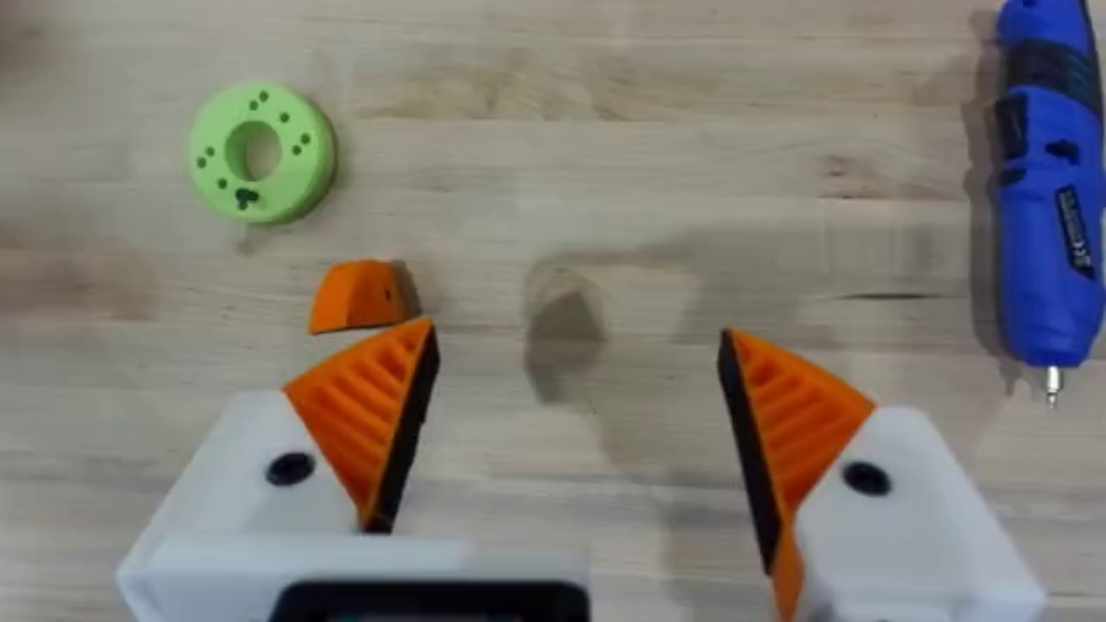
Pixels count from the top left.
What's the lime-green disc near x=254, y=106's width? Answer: 9.2 centimetres, roughly.
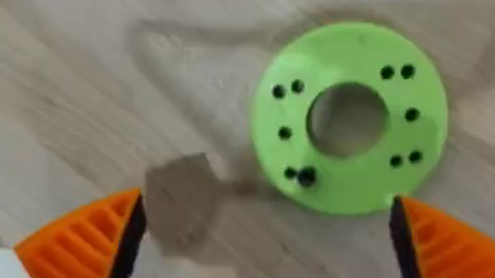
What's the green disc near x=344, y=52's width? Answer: 8.7 centimetres, roughly.
